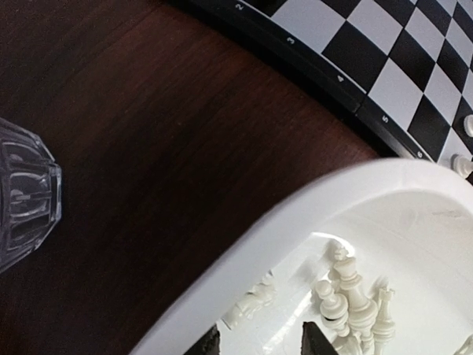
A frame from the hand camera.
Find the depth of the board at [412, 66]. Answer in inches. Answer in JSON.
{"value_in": 5.2}

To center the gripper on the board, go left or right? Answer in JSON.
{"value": "right"}

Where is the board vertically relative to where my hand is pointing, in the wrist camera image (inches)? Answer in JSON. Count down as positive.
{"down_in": -4.2}

